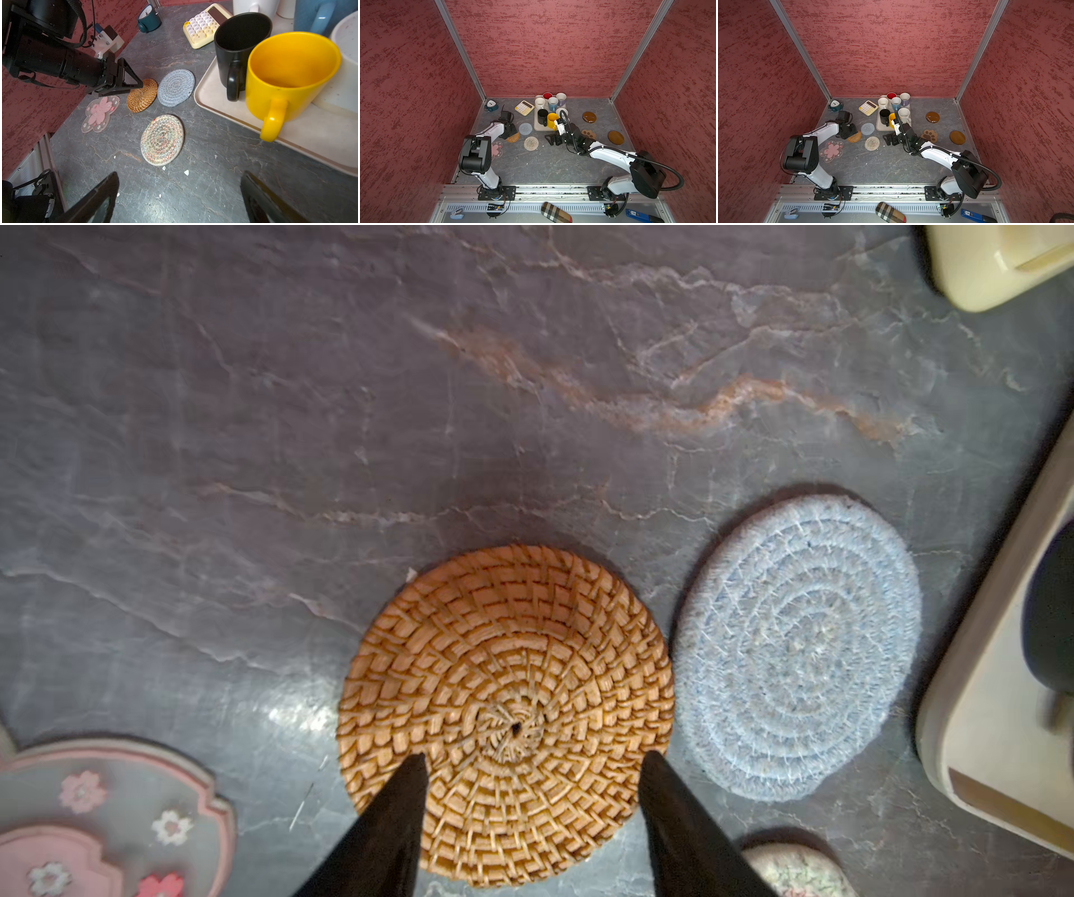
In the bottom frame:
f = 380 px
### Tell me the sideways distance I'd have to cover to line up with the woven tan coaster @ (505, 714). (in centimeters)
Left: 0.8 cm

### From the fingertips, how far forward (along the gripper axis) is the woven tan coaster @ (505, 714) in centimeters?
2.7 cm

